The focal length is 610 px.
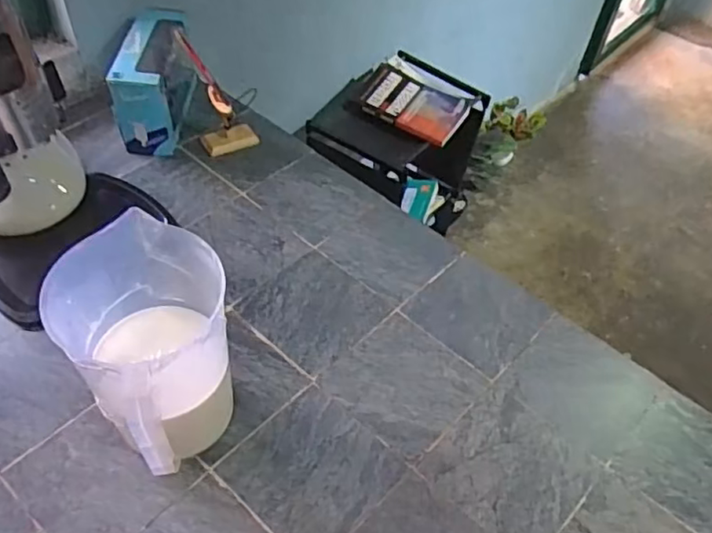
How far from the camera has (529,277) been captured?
222.0cm

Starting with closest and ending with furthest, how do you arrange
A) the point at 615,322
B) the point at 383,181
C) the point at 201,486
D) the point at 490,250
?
the point at 201,486 → the point at 383,181 → the point at 615,322 → the point at 490,250

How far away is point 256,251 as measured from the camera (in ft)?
2.75

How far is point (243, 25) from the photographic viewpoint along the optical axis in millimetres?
1347

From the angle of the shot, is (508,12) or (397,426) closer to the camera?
(397,426)

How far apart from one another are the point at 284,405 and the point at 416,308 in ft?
0.71

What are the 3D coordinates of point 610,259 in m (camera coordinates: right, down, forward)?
(0.973, -0.026, 2.356)

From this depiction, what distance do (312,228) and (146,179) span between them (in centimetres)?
26.6

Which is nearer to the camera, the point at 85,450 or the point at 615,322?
the point at 85,450

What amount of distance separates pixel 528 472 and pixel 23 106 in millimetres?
682

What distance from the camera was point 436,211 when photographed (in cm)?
184.9

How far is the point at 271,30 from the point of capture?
1.43 metres

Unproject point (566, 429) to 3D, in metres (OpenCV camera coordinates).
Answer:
(0.238, 0.185, 0.684)

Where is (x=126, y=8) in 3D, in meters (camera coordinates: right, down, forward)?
(-0.392, -0.440, 1.071)

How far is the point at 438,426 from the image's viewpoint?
2.205 feet

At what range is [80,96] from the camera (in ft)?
3.43

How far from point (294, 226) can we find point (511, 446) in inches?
16.67

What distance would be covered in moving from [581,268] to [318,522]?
1.96 meters

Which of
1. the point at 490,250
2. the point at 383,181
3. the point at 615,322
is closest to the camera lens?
the point at 383,181

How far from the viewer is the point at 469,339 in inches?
29.85

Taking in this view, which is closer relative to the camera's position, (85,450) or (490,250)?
(85,450)

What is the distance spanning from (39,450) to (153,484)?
0.451ft

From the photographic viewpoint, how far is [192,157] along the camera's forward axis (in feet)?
3.19
